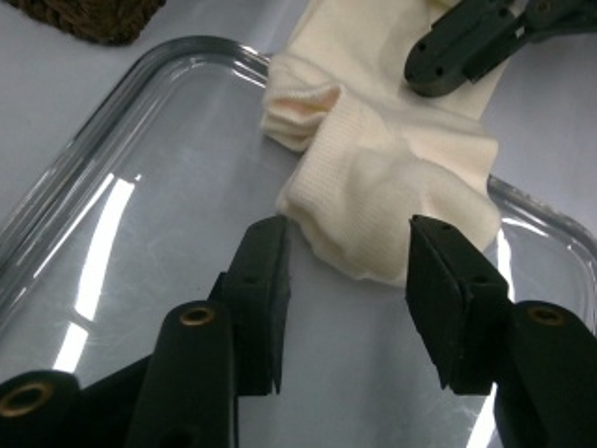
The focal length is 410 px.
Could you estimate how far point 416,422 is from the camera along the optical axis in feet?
0.415

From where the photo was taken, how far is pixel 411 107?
15.0cm

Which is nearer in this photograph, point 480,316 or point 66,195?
point 480,316

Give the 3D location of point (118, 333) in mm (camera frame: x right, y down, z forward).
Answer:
(-51, 31, 116)

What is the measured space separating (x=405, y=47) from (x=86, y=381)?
6.27 inches

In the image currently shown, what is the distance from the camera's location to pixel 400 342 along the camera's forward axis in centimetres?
13.4

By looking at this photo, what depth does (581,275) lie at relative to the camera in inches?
6.21

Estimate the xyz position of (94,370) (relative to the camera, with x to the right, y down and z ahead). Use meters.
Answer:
(-0.056, 0.040, 0.112)

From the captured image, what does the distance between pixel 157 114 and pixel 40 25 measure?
0.052 metres

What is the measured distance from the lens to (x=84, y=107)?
13.6 centimetres

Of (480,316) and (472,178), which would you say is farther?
(472,178)

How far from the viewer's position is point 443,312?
7.2 cm

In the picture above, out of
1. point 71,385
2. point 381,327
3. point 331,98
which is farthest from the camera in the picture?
point 381,327

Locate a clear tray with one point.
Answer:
(101,232)

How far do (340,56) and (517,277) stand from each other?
0.349 ft

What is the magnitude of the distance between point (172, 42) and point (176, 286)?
9.0 centimetres

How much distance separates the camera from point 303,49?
0.145 metres

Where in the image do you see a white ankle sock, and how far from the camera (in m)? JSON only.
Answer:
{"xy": [381, 176], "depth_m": 0.100}

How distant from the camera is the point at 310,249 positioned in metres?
0.137
